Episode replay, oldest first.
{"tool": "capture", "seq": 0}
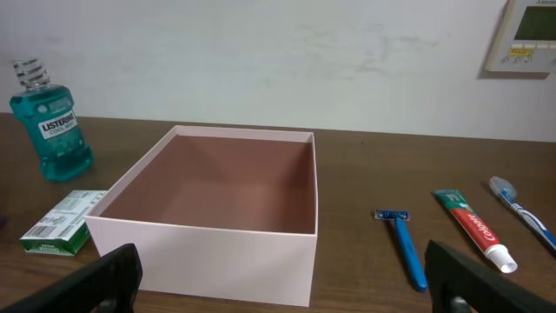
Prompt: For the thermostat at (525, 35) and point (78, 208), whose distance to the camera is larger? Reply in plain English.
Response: The thermostat at (525, 35) is further away.

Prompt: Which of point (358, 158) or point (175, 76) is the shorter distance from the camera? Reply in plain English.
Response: The nearer one is point (358, 158).

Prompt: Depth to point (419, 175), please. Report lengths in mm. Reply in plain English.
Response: About 467 mm from the camera.

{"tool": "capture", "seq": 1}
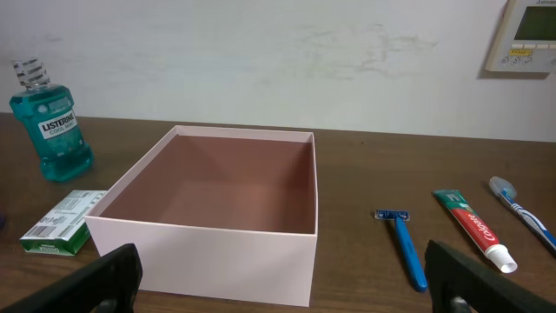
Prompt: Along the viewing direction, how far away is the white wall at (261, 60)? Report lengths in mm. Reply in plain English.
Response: 571 mm from the camera.

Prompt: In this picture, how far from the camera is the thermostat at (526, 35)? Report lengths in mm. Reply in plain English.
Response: I'd say 485 mm.

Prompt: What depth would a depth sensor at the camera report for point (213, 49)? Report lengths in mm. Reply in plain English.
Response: Point (213, 49) sits about 571 mm away.

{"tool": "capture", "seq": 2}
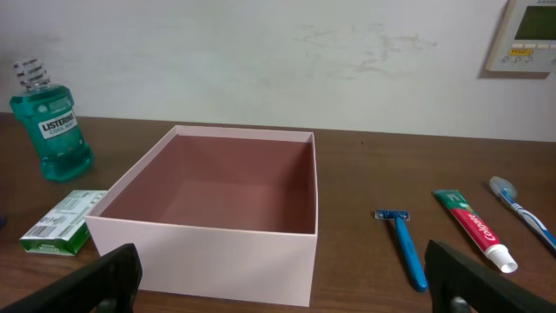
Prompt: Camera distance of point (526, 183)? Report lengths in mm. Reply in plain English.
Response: About 450 mm.

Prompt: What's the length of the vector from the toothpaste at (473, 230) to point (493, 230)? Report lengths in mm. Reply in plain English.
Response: Estimated: 48 mm.

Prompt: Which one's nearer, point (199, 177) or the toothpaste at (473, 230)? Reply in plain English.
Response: The toothpaste at (473, 230).

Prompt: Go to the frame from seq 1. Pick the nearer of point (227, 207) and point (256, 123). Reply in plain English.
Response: point (227, 207)

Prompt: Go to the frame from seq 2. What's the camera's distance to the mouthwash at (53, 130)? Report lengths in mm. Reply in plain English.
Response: 406 mm, roughly.

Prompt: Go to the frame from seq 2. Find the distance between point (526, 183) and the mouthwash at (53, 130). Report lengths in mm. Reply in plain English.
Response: Estimated: 734 mm.

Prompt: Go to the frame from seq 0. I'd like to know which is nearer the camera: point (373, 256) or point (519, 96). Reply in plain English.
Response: Point (373, 256) is nearer.

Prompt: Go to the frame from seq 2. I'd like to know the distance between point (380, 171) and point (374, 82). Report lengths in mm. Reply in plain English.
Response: Somewhere around 200 mm.

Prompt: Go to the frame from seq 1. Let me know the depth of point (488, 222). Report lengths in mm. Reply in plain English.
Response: It's roughly 367 mm from the lens.

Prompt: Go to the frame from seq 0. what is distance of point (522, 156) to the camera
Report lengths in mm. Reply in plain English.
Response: Looks like 530 mm.

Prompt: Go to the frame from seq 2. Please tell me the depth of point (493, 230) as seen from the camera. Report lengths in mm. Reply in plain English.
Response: 352 mm.

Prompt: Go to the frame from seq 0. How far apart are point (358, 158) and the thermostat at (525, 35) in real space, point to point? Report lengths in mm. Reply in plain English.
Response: Roughly 356 mm.

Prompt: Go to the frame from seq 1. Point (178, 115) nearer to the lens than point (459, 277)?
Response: No

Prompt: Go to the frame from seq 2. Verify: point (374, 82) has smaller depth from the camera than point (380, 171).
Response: No

